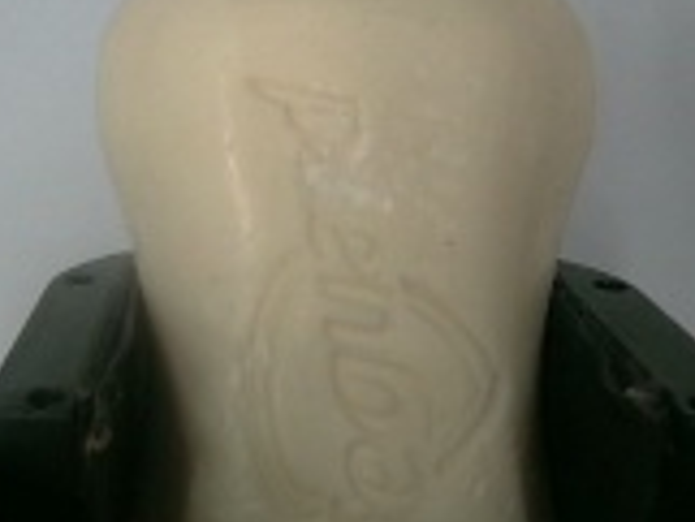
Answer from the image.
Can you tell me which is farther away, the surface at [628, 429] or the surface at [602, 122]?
The more distant is the surface at [602, 122].

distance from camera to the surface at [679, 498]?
Roughly 68 millimeters from the viewpoint.

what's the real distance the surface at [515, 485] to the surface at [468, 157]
Approximately 26 millimeters.

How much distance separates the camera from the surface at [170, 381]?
Close to 75 millimeters.

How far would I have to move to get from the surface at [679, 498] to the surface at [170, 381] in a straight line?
They're about 39 millimeters apart.

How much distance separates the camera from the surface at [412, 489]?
The surface at [412, 489] sits about 71 millimeters away.

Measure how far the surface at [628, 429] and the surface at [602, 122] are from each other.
Estimated: 128 millimeters.

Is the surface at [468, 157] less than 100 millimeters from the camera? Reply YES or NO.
YES

